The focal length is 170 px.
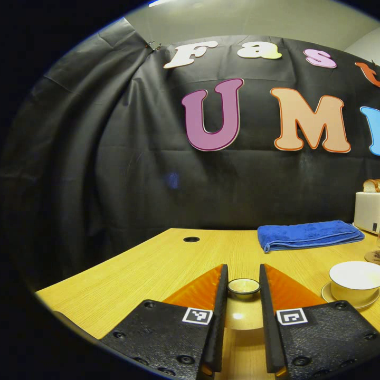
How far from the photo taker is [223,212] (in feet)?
2.049

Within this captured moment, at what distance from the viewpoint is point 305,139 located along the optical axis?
0.482 meters

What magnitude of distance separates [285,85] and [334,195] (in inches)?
22.18

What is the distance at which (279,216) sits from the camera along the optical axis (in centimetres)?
55.5

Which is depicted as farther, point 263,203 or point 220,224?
point 220,224

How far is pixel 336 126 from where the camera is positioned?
428 mm

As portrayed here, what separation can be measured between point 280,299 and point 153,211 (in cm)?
64.4

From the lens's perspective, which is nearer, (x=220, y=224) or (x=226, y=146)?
(x=226, y=146)

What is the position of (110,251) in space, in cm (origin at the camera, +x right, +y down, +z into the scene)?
(-35.0, 27.1, 60.6)

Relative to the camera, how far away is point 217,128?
1.908ft

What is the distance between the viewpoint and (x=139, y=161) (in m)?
0.664

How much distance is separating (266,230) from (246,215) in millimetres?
126

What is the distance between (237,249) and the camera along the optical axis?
1.339ft

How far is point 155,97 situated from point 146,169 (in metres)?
0.384

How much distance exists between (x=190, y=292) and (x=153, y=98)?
82.2cm

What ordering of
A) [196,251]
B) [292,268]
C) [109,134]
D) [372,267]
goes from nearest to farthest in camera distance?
[372,267]
[292,268]
[196,251]
[109,134]

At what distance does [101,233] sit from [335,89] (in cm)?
122.2

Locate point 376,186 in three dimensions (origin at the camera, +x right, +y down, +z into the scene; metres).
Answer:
(0.573, -0.018, 0.285)

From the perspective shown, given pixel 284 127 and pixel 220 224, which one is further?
pixel 220 224

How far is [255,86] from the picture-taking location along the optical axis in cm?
53.9

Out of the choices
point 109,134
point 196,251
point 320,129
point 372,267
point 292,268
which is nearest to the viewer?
point 372,267

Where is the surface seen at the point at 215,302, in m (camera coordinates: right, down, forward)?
(0.009, 0.077, 0.080)

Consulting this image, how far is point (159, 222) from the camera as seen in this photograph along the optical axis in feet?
2.243
